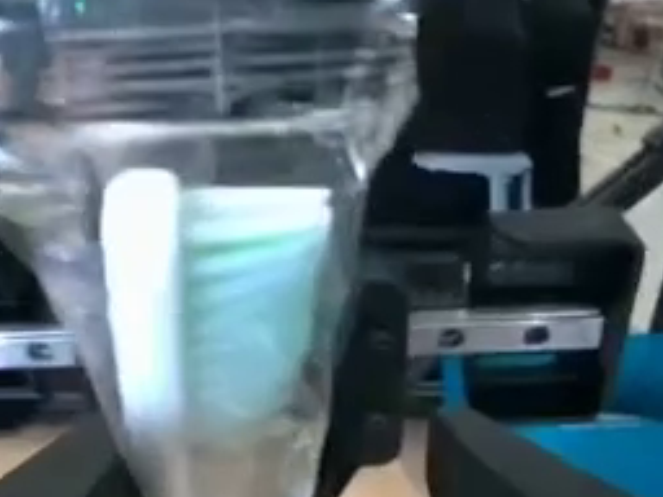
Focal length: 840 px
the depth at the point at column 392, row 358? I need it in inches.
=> Looks like 7.6 inches.
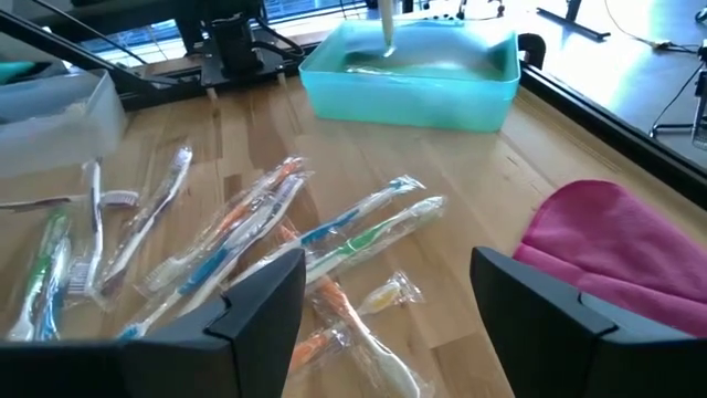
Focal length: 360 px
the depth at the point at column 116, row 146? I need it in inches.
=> Looks like 18.0 inches.
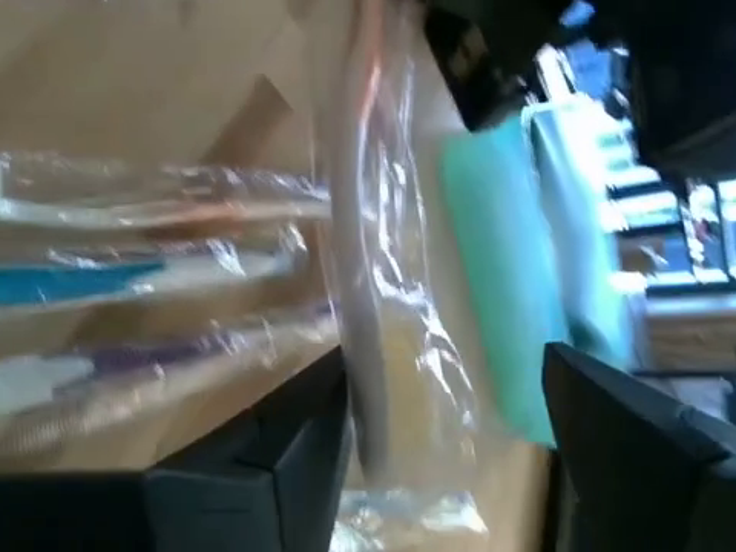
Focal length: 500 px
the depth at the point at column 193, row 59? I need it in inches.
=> Looks like 7.7 inches.
